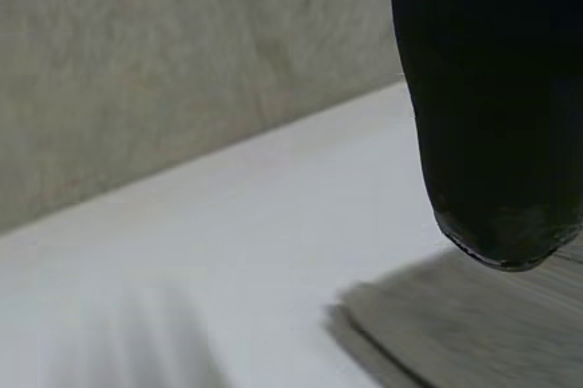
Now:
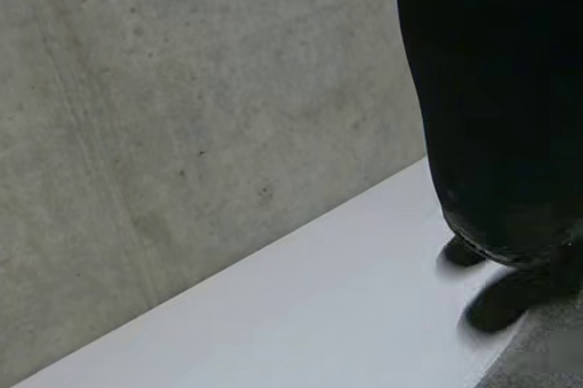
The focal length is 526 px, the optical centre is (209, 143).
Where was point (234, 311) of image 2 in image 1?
[351, 129]
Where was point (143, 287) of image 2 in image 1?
[260, 110]
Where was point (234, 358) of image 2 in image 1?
[353, 155]
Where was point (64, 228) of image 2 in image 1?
[191, 42]
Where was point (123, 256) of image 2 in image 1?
[244, 77]
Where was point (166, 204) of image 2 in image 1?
[288, 31]
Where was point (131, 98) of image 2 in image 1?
out of view
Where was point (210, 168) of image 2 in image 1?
[335, 0]
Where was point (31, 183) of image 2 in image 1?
out of view
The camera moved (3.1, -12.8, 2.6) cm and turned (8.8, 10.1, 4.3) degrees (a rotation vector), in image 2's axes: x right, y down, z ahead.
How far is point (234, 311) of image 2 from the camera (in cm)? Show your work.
Same point in image 1: (351, 129)
Lens distortion: small
With the camera's turn undone = (351, 129) rotated by (-8.8, -10.1, -4.3) degrees = (257, 202)
Parallax in y = 202 - 311 = -109 px
Pixels from centre = 202 - 143 = 59 px
Depth = (focal length * move down - pixels from centre * move ahead) / parallax = (526 * (-12.8) - 59 * 2.6) / (-109) = (-6732.8 - 153.4) / (-109) = -6886.2 / (-109) = 63.2 cm
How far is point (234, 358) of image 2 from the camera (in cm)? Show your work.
Same point in image 1: (353, 155)
Lens distortion: small
With the camera's turn undone = (353, 155) rotated by (-8.8, -10.1, -4.3) degrees = (262, 228)
Parallax in y = 228 - 358 = -130 px
Pixels from centre = 228 - 143 = 85 px
Depth = (focal length * move down - pixels from centre * move ahead) / parallax = (526 * (-12.8) - 85 * 2.6) / (-130) = (-6732.8 - 221) / (-130) = -6953.8 / (-130) = 53.5 cm
